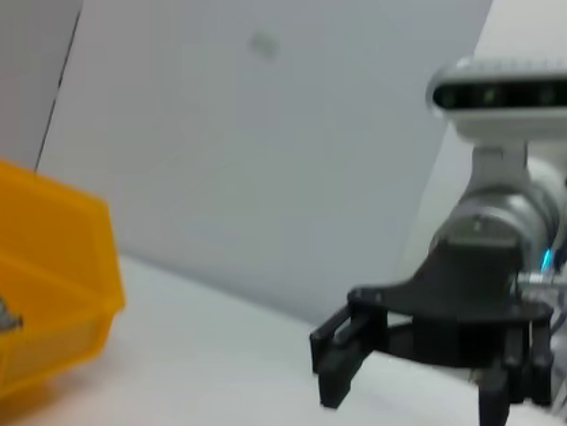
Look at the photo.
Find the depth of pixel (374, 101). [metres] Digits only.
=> 0.836
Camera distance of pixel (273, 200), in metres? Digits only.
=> 0.857
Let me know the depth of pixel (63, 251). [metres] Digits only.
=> 0.529
